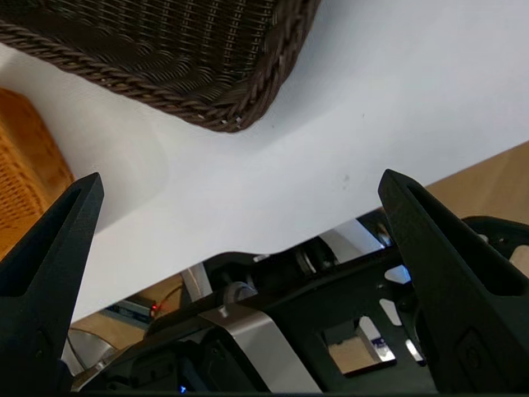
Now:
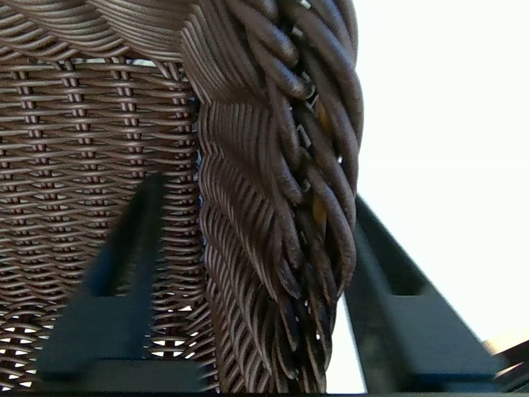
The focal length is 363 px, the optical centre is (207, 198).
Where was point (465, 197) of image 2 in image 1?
[420, 97]
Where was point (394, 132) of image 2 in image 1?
[387, 34]
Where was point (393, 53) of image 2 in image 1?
out of view
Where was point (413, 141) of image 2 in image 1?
[396, 44]
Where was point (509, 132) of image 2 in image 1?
[459, 57]
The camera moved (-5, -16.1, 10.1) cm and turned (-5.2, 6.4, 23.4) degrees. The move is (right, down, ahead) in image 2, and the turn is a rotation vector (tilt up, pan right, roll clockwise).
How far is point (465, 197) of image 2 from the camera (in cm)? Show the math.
In image 1: (420, 97)
Lens distortion: small
Corrected for the turn = (420, 97) rotated by (5.2, -6.4, -23.4) degrees = (315, -1)
Shift in y = -1 - 197 = -198 px
Pixels from centre = -1 - 198 = -199 px
Depth = (focal length * move down - pixels from centre * move ahead) / shift = (363 * (-16.1) - (-199) * 10.1) / (-198) = (-5844.3 - (-2009.9)) / (-198) = -3834.4 / (-198) = 19.4 cm
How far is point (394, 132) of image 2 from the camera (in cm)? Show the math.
In image 1: (387, 34)
Lens distortion: small
Corrected for the turn = (387, 34) rotated by (5.2, -6.4, -23.4) degrees = (262, -52)
Shift in y = -52 - 132 = -184 px
Pixels from centre = -52 - 198 = -250 px
Depth = (focal length * move down - pixels from centre * move ahead) / shift = (363 * (-16.1) - (-250) * 10.1) / (-184) = (-5844.3 - (-2525)) / (-184) = -3319.3 / (-184) = 18.0 cm
